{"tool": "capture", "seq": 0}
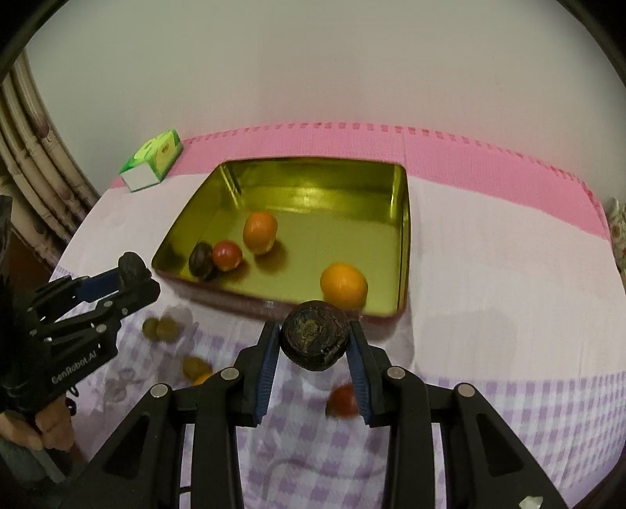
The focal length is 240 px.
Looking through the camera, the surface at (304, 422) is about 15.9 centimetres away.
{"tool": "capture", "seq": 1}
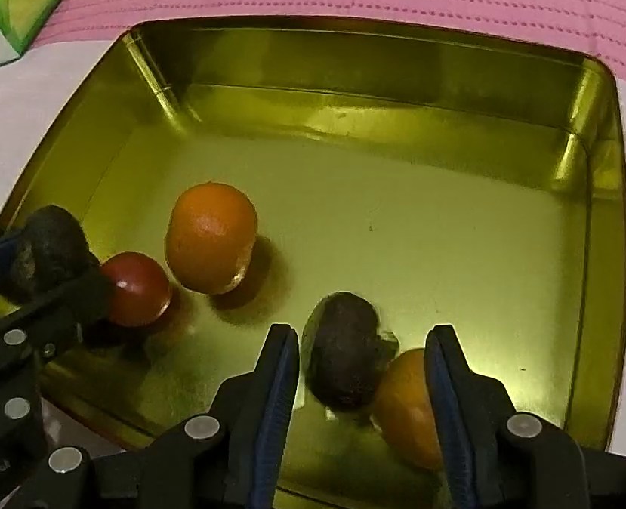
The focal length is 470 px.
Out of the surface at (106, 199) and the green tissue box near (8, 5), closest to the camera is the surface at (106, 199).
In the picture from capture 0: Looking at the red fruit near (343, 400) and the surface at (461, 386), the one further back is the red fruit near (343, 400).
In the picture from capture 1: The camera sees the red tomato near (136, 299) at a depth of 17.2 centimetres.
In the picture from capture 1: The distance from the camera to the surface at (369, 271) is 18.1 centimetres.
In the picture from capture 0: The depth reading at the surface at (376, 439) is 14.2 centimetres.
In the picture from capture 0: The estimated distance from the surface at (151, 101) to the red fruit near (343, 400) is 71.0 centimetres.
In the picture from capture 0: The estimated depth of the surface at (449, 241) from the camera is 22.8 centimetres.
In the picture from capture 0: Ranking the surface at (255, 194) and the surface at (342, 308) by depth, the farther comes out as the surface at (255, 194).
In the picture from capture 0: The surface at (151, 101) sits 39.9 centimetres from the camera.
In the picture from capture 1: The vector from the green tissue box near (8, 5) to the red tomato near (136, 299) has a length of 33.1 centimetres.
